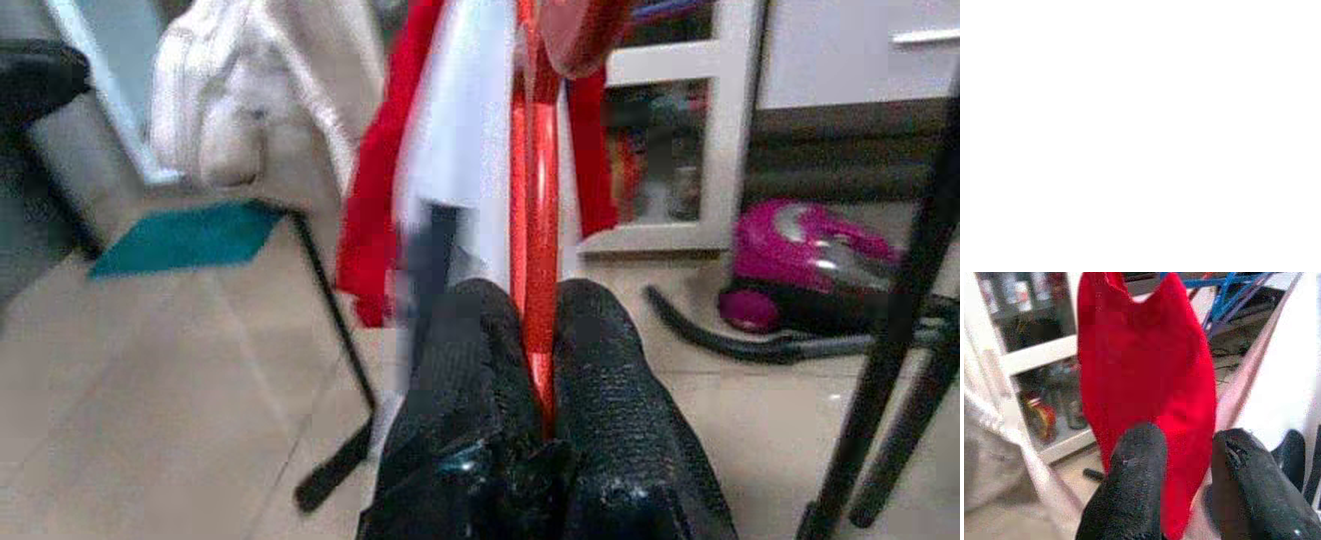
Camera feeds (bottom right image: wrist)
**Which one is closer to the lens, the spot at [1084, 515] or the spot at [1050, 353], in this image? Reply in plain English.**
In the depth comparison of the spot at [1084, 515] and the spot at [1050, 353], the closer one is the spot at [1084, 515].

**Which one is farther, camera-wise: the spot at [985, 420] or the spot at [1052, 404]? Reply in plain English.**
Of the spot at [985, 420] and the spot at [1052, 404], the one sitting further away is the spot at [1052, 404].

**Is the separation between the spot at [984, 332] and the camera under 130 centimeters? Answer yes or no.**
Yes.

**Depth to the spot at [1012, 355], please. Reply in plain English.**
Seen from the camera, the spot at [1012, 355] lies at a depth of 93.8 centimeters.

